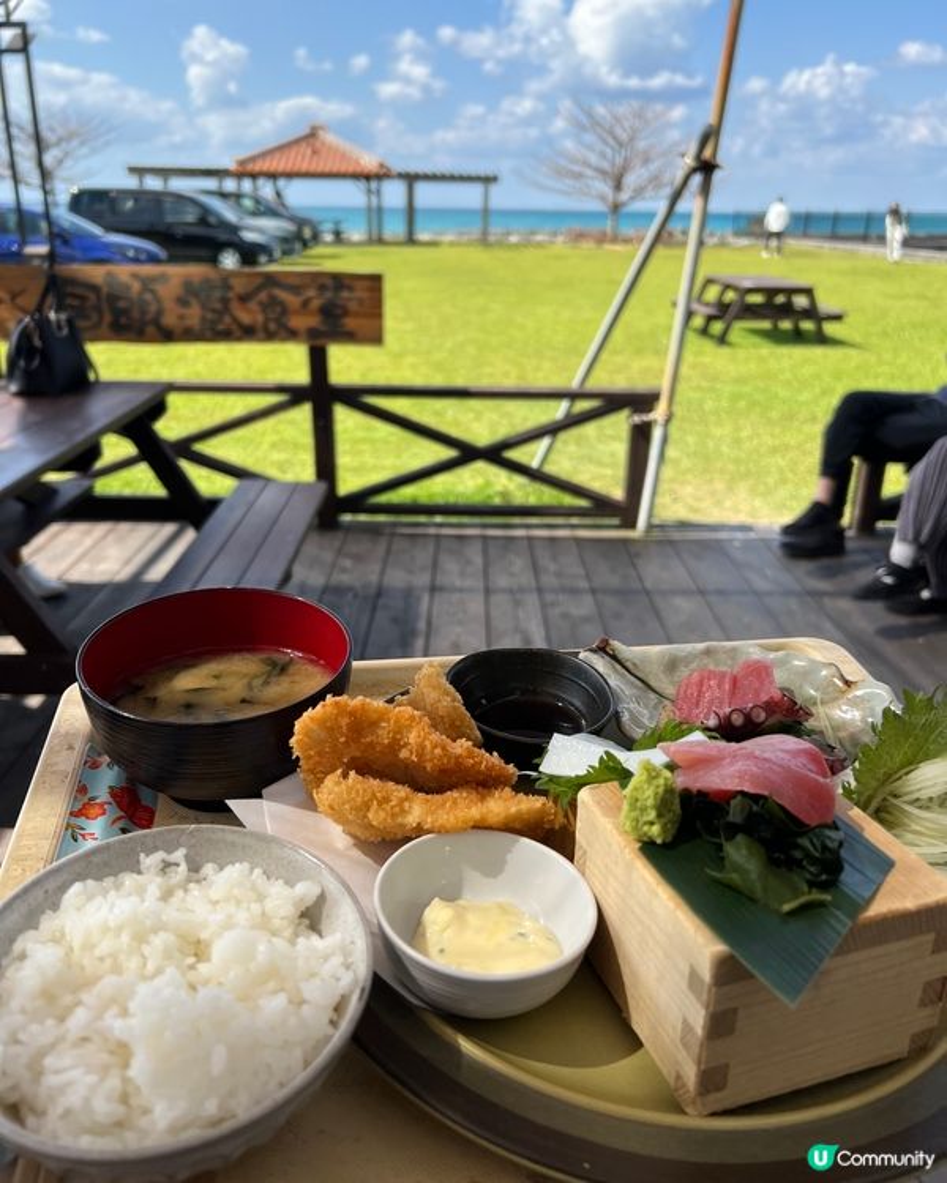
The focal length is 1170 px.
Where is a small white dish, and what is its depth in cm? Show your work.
Location: (493, 884)
Edge pixels: (374, 890), (591, 939)
Span in pixels = √((591 - 374)² + (939 - 890)²) = 222 px
Physical span ≈ 7.8 cm
Distance = focal length × physical span / span in pixels = 1170 × 7.8 / 222 = 41.1 cm
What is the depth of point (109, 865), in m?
0.41
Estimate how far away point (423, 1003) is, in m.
0.40
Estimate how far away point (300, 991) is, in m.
0.38
